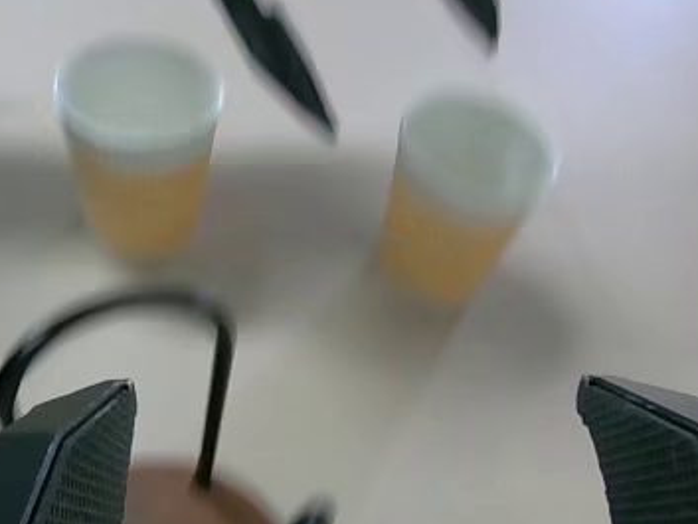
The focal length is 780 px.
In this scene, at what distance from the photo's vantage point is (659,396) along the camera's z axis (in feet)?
0.307

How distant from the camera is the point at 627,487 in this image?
0.094 meters

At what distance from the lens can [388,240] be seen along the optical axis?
0.397 metres

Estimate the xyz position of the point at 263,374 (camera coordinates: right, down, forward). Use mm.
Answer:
(-39, 52, 353)

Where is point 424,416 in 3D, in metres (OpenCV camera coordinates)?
(0.034, 0.071, 0.358)

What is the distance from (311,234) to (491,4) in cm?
15.2

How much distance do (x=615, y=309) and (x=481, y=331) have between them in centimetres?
8.2

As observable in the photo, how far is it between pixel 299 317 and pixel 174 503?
11.8 centimetres

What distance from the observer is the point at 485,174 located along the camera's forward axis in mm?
396

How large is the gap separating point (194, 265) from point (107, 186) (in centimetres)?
6.6

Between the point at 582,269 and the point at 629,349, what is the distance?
54 mm

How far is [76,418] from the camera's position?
0.082 m

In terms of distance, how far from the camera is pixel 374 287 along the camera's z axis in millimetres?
404

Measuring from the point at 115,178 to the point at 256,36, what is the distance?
92 millimetres

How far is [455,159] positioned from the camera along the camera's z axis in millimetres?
397

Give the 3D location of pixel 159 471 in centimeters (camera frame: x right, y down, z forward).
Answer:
(-7.6, 8.3, 30.1)

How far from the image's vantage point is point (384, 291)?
404mm

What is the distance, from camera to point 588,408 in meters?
0.107
